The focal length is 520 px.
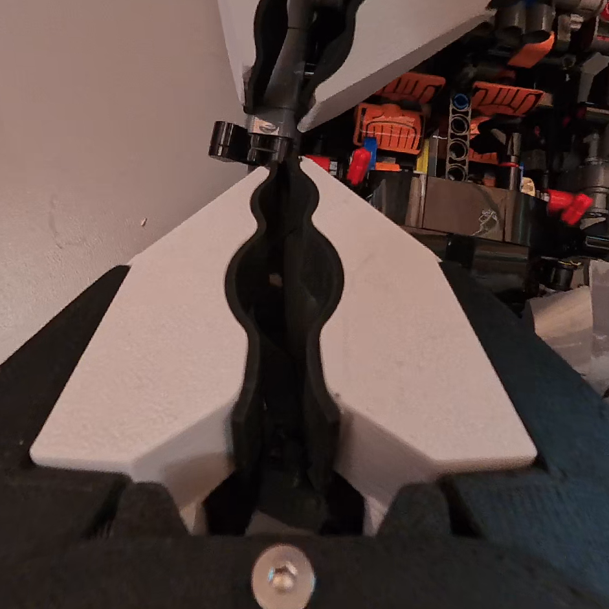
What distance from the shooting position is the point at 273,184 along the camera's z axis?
0.12m

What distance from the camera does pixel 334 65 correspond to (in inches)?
4.37

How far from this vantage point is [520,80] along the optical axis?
0.526 feet

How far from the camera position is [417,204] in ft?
0.48

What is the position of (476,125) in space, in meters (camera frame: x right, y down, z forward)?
(0.054, -0.058, 0.160)

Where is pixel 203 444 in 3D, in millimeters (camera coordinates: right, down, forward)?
(-13, 17, 71)

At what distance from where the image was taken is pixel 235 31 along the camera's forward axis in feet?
0.37

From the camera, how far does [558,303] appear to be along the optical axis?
0.15 meters

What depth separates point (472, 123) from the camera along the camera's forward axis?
0.16 meters

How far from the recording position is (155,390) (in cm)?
7.4

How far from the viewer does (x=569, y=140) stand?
0.17 meters

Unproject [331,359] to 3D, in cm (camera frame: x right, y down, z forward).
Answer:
(0.4, 0.7, 7.9)
